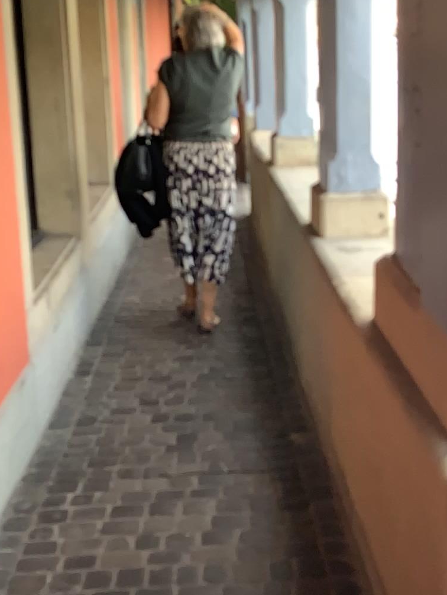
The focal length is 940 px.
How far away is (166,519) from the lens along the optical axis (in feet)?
9.66

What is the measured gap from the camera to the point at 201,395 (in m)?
3.98

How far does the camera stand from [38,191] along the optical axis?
14.8 feet

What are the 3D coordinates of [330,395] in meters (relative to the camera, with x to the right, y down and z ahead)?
(0.35, 0.32, 3.05)

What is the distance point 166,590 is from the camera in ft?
8.46

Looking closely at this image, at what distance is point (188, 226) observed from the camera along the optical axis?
15.4 feet

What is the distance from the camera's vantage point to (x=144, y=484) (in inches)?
125

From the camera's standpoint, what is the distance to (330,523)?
2.87 meters

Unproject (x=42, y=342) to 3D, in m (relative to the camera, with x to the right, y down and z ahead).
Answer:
(-0.69, 0.17, 3.68)

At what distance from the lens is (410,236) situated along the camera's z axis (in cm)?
195

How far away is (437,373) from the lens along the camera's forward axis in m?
1.90

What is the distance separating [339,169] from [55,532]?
5.88ft

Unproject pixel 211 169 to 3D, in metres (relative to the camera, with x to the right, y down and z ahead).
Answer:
(-0.06, -0.63, 4.64)
